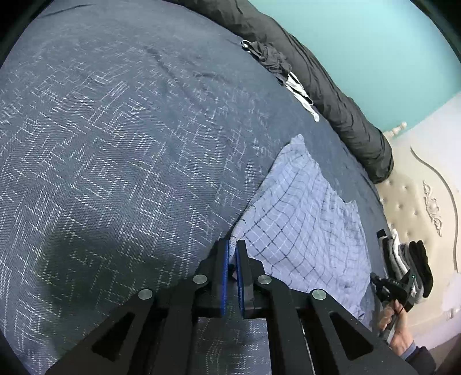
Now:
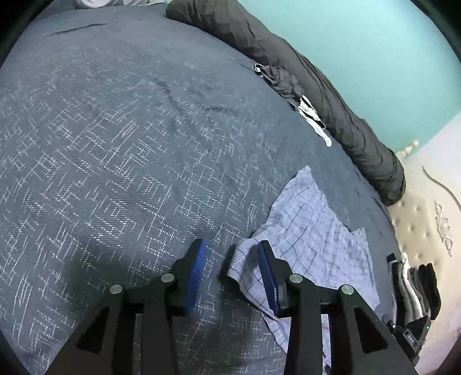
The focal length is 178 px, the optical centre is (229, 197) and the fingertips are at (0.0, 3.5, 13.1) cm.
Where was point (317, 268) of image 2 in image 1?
[318, 236]
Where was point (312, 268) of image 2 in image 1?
[314, 235]
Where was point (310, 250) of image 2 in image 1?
[310, 216]
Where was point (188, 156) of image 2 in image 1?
[182, 115]
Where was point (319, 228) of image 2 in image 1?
[315, 195]
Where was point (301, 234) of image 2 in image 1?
[300, 199]
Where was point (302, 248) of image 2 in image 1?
[303, 212]
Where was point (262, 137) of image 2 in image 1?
[254, 105]
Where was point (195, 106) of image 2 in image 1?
[186, 71]
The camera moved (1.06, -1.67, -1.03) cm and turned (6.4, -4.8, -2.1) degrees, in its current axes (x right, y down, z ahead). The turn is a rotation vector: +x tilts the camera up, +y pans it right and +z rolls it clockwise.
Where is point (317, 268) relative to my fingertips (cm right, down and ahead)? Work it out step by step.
Match in image 1: (318, 236)
Lens distortion: too large to triangulate
Estimated depth ≈ 17.7 cm
Right of the camera ≈ 10.1 cm
Down from the camera ≈ 8.3 cm
From the fingertips = (right, down, depth) - fingertips = (10.1, 8.3, 17.7) - (0.0, 3.5, 13.1) = (10.1, 4.8, 4.6) cm
Between the fingers? no
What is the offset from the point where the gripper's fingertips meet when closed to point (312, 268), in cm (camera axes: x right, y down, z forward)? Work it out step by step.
Match in image 1: (314, 235)
Lens distortion: too large to triangulate
Estimated depth ≈ 17.3 cm
Right of the camera ≈ 9.2 cm
Down from the camera ≈ 7.9 cm
From the fingertips = (right, down, depth) - fingertips = (9.2, 7.9, 17.3) - (0.0, 3.5, 13.1) = (9.2, 4.4, 4.2) cm
Between the fingers? no
